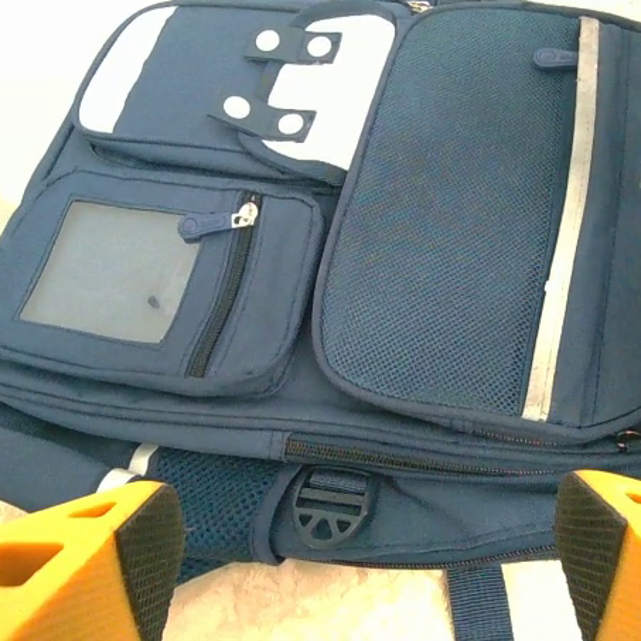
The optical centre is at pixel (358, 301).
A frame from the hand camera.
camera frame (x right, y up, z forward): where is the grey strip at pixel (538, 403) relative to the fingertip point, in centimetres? (6.3, -0.2, 10.7)
